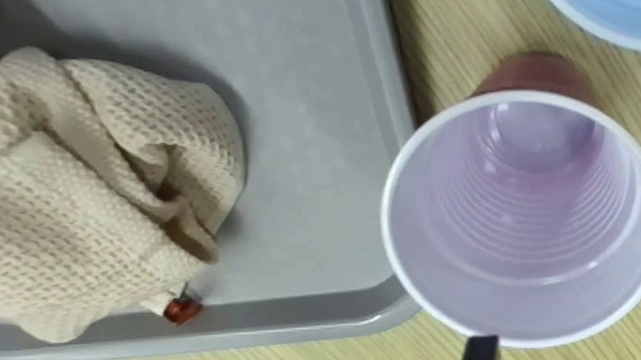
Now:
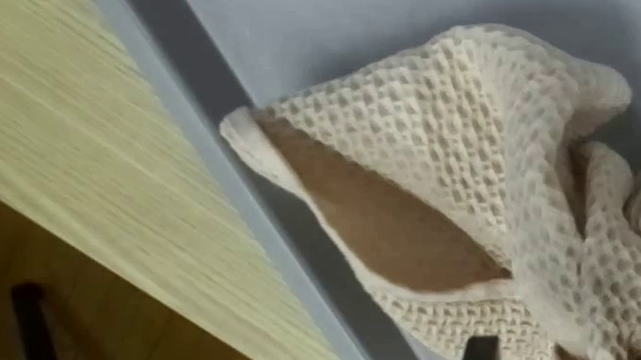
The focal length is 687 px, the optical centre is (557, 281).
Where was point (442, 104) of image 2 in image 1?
out of view
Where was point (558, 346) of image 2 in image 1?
out of view
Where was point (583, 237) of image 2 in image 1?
out of view
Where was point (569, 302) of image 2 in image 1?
out of view
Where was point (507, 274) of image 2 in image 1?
out of view
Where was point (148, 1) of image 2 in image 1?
out of view
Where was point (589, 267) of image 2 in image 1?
out of view
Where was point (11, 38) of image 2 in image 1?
out of view
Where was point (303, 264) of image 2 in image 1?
out of view
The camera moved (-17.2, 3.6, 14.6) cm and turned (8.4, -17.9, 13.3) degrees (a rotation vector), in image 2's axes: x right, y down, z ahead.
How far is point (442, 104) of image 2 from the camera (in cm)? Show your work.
Same point in image 1: out of view, so can't triangulate
Estimated depth ≈ 20.0 cm
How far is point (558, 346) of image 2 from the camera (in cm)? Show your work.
Same point in image 1: out of view, so can't triangulate
Estimated depth ≈ 20.3 cm
